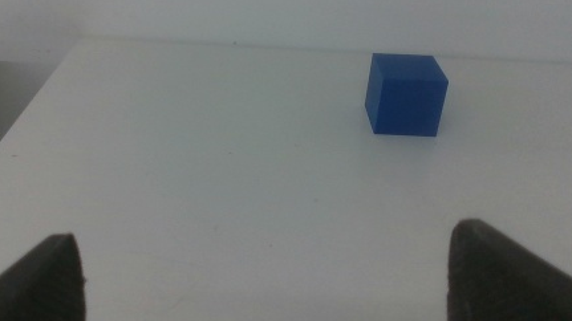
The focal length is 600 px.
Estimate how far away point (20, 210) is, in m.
0.396
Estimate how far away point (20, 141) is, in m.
0.471
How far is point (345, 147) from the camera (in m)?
0.473
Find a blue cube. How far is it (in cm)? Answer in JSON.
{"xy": [406, 84], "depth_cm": 46.2}
